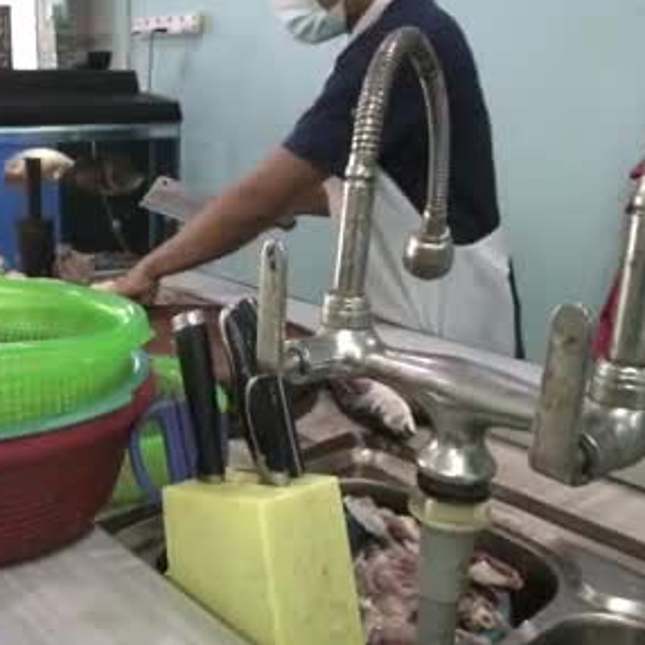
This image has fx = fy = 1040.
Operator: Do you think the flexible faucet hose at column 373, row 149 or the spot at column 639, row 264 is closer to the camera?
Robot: spot at column 639, row 264
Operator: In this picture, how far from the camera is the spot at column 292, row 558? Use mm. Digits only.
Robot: 713
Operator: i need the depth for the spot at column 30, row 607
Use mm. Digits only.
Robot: 753
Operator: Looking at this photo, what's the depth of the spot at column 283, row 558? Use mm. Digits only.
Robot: 708
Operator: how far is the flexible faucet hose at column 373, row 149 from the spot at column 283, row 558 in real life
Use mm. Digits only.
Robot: 298
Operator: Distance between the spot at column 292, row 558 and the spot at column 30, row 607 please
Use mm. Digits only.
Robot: 195
